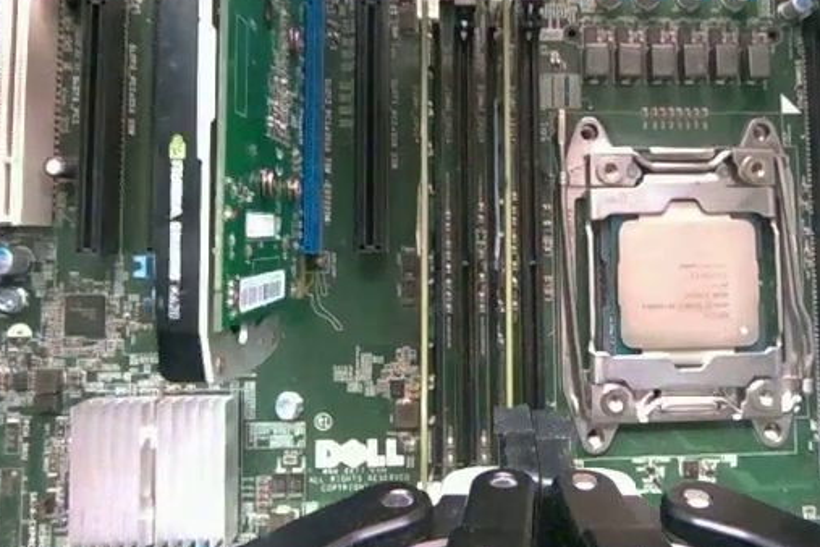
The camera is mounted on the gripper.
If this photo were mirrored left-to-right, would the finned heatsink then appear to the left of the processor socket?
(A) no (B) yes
(A) no
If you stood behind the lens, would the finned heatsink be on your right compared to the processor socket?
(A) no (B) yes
(A) no
